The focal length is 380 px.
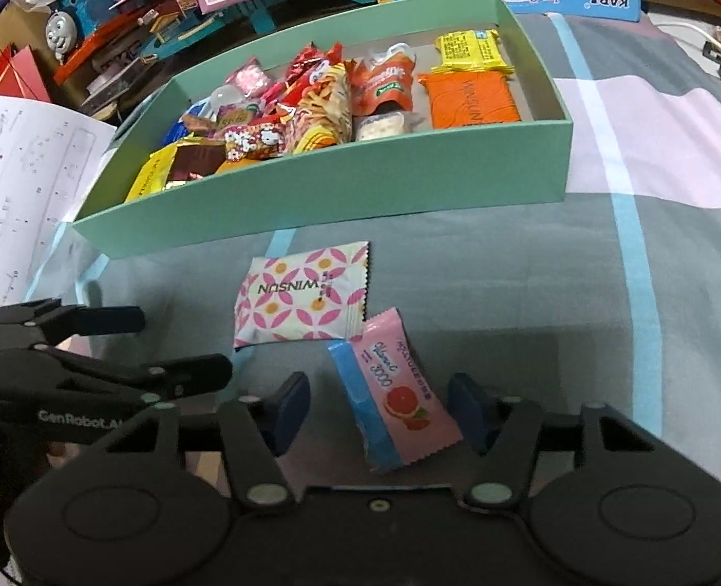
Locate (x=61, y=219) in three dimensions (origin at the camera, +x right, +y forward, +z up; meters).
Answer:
(-0.468, 0.451, 0.112)

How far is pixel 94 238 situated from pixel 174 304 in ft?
0.412

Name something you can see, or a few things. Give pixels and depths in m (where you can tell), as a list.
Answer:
- pink-and-blue vitamin packet [394, 397]: 0.168 m
- white printed sheet [8, 197]
- mint-green box [342, 191]: 0.212 m

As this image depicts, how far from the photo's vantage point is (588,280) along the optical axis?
0.167 meters

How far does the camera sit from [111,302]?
27.9cm

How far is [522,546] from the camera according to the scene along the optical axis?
0.138 ft

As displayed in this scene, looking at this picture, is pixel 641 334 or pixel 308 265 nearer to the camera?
pixel 641 334

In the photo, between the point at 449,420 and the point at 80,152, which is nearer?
the point at 449,420

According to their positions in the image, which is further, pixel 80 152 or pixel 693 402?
pixel 80 152

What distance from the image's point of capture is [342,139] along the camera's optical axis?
0.216 meters

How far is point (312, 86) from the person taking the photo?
23.1cm

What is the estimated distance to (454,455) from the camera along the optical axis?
0.150 meters

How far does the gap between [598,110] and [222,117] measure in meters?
0.336

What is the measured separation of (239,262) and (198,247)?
0.048 metres

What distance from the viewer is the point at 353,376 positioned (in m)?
0.178

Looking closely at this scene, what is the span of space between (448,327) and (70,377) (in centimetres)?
16.9

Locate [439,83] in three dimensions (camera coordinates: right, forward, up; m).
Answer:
(0.056, 0.244, 0.153)

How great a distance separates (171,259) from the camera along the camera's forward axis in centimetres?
27.5
